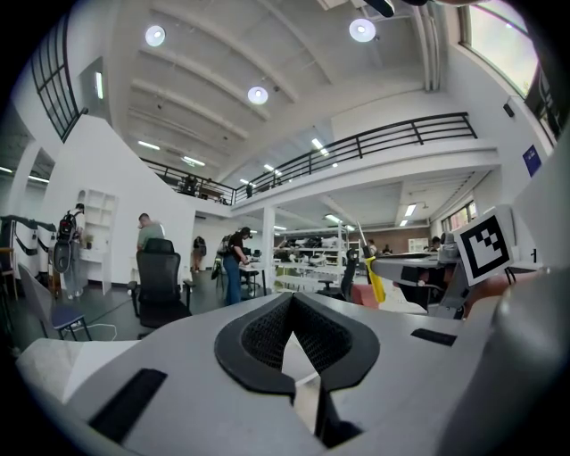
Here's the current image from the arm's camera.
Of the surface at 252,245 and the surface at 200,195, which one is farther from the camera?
the surface at 252,245
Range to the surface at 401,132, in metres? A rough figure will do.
1.9 meters
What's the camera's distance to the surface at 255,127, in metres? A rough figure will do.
5.0 meters
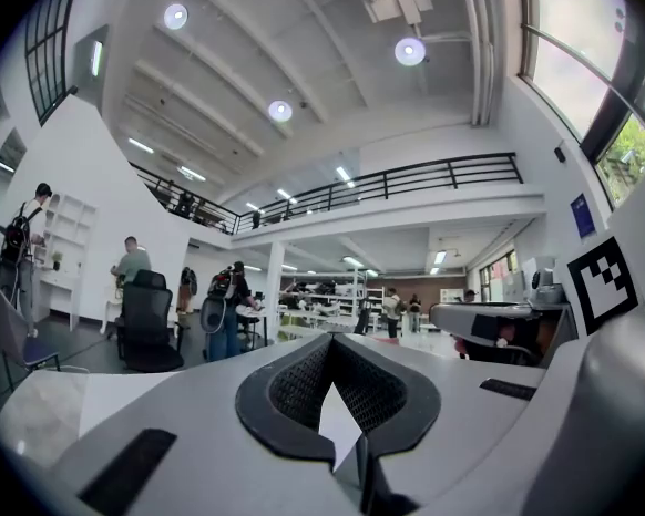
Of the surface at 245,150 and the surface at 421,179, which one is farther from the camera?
the surface at 245,150
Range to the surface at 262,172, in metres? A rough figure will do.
5.6 meters
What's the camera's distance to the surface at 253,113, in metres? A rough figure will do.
4.0 meters
